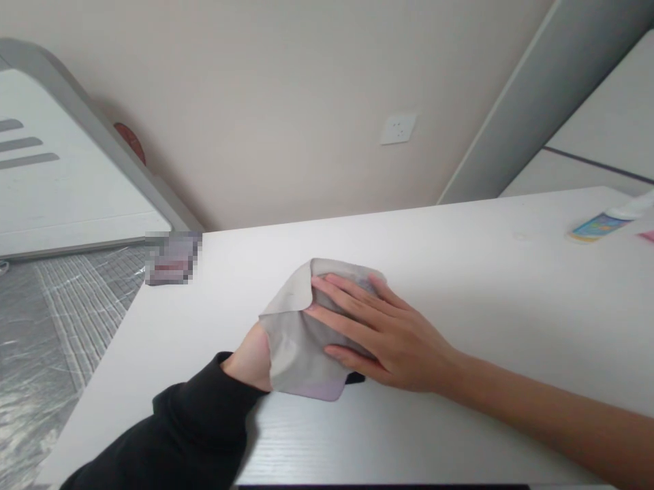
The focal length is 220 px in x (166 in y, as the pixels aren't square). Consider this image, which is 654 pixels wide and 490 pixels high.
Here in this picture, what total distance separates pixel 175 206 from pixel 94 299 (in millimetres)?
425

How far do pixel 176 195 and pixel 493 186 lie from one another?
3.286ft

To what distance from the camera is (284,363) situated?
7.02 inches

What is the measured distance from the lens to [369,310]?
0.669 feet

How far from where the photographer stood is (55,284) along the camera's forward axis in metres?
0.539

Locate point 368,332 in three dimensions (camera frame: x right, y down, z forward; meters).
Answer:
(0.034, 0.100, 0.193)

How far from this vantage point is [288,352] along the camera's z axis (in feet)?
0.602

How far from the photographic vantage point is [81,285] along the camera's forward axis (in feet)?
1.761

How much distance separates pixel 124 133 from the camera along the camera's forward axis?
0.495 metres

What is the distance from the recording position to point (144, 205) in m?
0.556

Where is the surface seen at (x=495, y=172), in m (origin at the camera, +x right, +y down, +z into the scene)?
(0.505, -0.294, 0.780)

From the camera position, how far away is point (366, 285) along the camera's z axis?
0.238 metres

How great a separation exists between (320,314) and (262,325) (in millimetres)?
54

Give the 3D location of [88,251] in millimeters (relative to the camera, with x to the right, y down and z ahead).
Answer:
(-859, 30, 637)

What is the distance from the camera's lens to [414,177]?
814 millimetres

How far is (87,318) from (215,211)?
20.40 inches

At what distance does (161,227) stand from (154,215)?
58 mm
